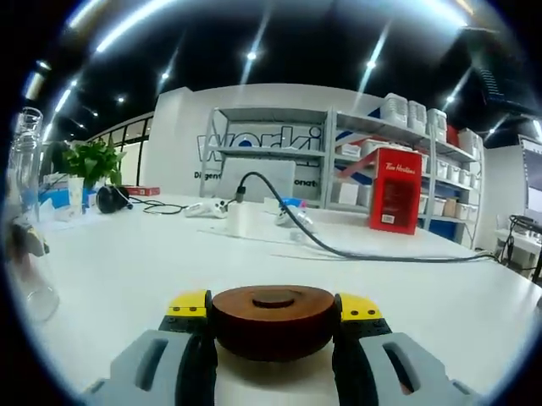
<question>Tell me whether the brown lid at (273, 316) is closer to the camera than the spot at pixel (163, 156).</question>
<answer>Yes</answer>
